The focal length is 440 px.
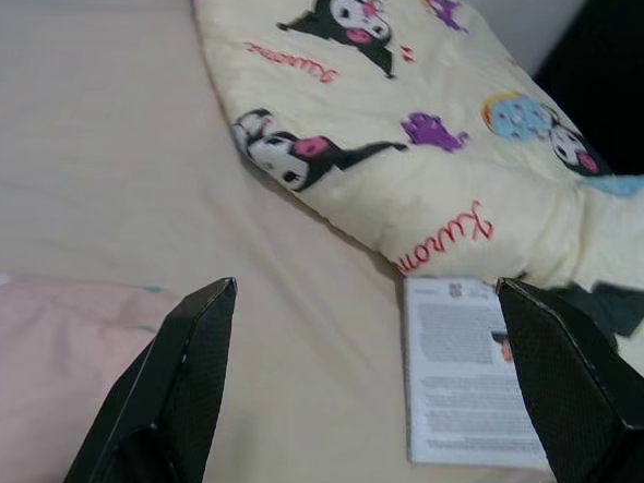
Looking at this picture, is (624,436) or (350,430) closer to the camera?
(624,436)

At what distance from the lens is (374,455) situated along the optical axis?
45.7 centimetres

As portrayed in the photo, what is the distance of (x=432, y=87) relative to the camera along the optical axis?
80.0 cm

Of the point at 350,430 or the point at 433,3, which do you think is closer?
the point at 350,430

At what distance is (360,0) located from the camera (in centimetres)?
87.1

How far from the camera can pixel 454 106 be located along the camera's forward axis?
78.2cm

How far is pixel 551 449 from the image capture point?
88mm

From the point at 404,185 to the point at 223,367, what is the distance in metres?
0.459

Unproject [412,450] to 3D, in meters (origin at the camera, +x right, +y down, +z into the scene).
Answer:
(0.093, 0.217, 0.462)

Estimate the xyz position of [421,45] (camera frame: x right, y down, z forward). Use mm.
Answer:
(196, -384, 869)

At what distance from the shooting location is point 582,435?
3.01 inches

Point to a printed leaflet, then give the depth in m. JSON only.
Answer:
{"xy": [461, 371], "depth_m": 0.501}

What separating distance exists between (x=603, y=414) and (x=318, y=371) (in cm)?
43.9

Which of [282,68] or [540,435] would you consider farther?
[282,68]

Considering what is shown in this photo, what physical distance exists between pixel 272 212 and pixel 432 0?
680mm

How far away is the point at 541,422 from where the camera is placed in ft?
0.299

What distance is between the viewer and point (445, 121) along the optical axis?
2.449ft

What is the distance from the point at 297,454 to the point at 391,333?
17.6cm
